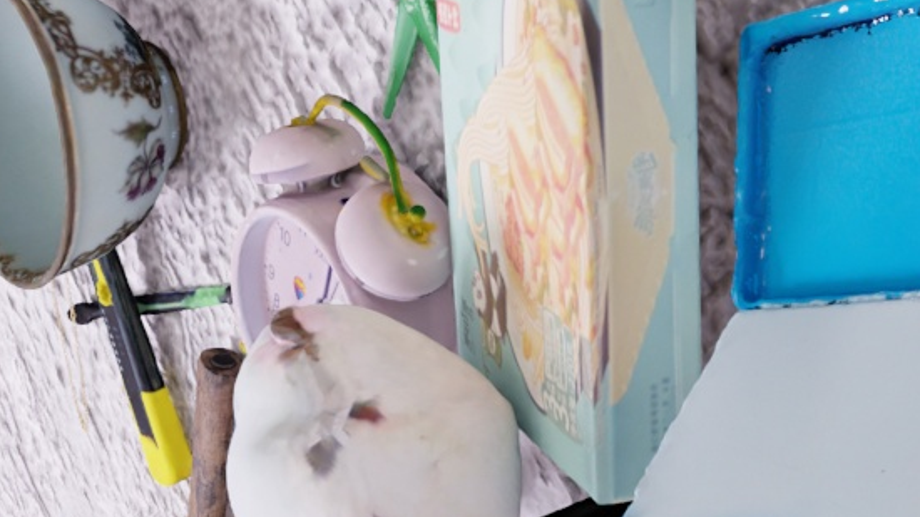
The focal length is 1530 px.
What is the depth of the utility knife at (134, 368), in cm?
86.1
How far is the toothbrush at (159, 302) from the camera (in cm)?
86.2
